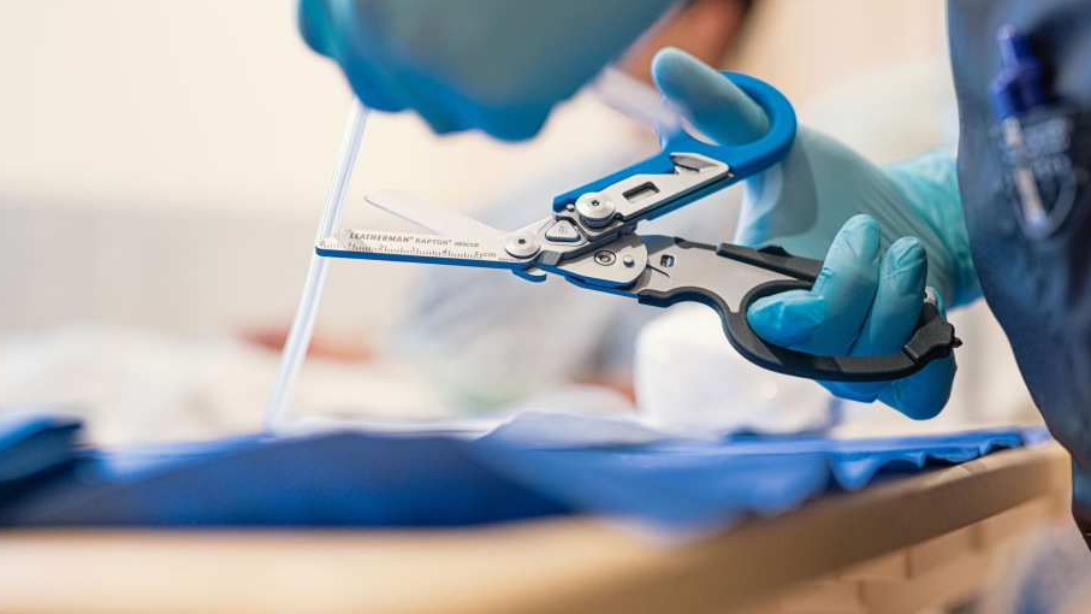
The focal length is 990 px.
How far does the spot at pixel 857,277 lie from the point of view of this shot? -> 0.249 m
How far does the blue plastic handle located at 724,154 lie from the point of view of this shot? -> 0.279 m
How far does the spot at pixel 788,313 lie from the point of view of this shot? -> 0.238 m
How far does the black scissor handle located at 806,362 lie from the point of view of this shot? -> 0.242 m
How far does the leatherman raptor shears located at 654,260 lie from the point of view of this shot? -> 0.256 m
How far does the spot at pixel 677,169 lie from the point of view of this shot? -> 0.271 m
